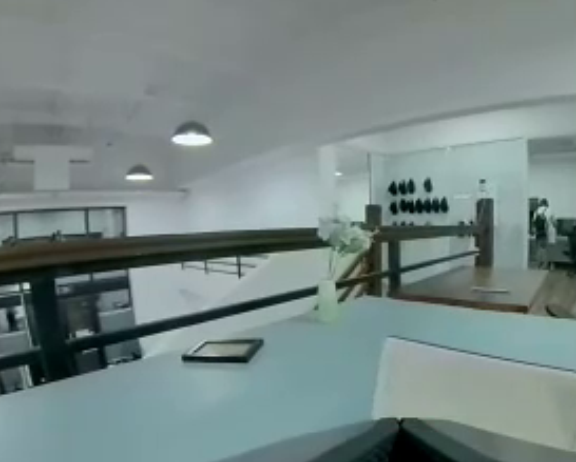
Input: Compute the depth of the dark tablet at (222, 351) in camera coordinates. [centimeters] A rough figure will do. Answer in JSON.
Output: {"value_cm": 71}
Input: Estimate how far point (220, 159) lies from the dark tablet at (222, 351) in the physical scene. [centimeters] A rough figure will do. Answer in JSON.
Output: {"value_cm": 560}
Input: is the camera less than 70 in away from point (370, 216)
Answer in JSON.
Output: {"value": false}
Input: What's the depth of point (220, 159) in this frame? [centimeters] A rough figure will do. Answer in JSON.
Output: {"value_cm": 598}
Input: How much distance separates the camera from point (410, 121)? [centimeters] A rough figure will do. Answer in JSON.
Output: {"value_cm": 326}
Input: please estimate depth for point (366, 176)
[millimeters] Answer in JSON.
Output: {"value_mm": 5406}
